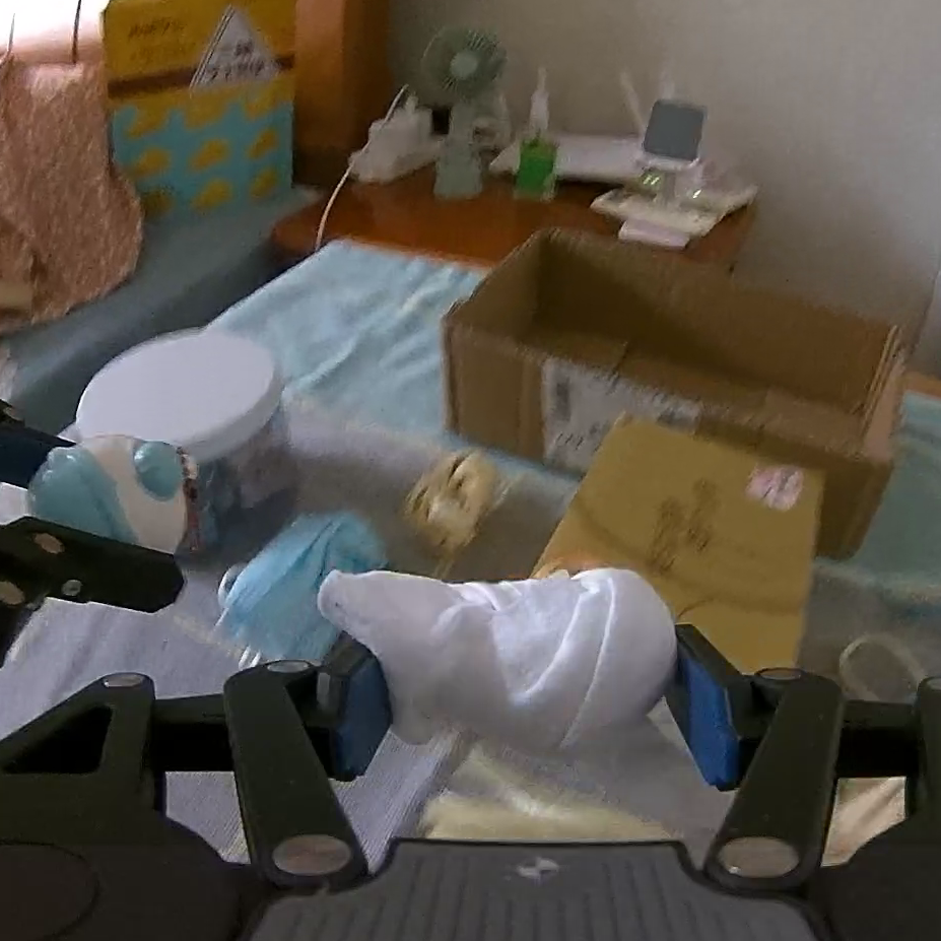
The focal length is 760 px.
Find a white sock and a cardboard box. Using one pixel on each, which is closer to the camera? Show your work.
White sock: pixel (532, 665), depth ≈ 12.4 cm
Cardboard box: pixel (718, 528), depth ≈ 27.2 cm
Compare the depths: 12.4 < 27.2
Closer: white sock
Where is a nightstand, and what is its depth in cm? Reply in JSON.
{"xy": [402, 216], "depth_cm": 81.8}
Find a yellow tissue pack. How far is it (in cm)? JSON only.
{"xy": [194, 52], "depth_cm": 75.1}
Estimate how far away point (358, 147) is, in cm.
93.5
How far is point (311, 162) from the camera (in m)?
0.939
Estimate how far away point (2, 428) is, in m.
0.196
